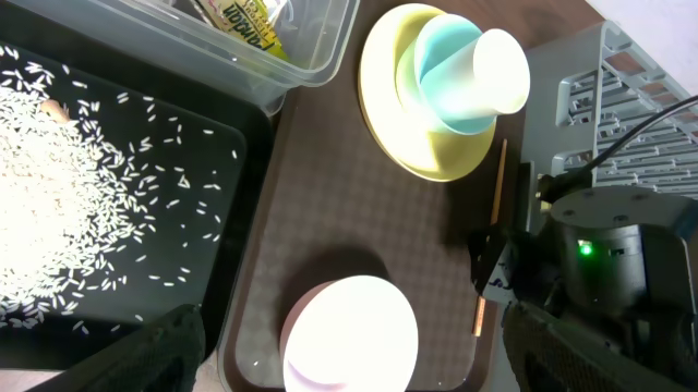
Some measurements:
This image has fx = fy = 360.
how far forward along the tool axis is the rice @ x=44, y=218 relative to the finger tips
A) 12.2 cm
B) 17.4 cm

A)

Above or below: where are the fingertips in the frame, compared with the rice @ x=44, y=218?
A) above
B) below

B)

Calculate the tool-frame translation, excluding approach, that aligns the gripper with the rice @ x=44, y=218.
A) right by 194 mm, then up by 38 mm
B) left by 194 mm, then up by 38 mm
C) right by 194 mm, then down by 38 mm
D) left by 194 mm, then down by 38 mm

D)

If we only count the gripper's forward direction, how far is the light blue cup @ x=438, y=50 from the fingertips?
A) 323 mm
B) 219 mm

A)

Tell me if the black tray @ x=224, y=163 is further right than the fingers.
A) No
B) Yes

A)

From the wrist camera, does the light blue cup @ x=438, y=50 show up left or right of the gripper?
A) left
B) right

B)

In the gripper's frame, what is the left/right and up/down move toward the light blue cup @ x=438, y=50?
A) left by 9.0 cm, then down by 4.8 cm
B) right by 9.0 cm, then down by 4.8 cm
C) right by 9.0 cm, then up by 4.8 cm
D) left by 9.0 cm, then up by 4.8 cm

C)

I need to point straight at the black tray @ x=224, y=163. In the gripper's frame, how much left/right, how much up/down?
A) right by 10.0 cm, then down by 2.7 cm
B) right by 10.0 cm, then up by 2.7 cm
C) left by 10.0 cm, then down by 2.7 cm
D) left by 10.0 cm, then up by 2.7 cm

C)

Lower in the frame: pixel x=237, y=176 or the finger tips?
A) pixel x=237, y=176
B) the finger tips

B)

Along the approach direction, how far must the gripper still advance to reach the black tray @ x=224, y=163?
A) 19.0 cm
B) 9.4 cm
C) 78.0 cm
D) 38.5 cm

A)

